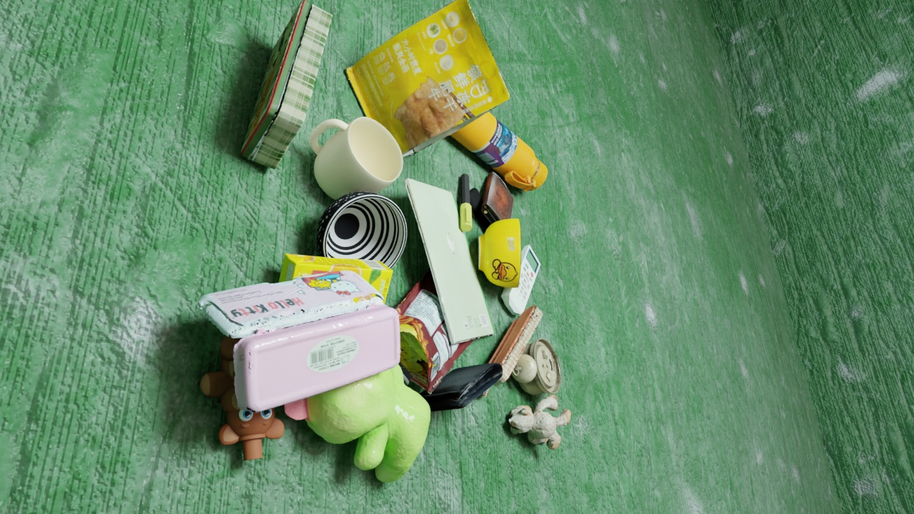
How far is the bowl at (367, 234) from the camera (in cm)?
87.0
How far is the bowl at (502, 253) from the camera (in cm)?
110.2
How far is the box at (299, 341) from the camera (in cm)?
69.1
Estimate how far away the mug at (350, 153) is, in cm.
88.9
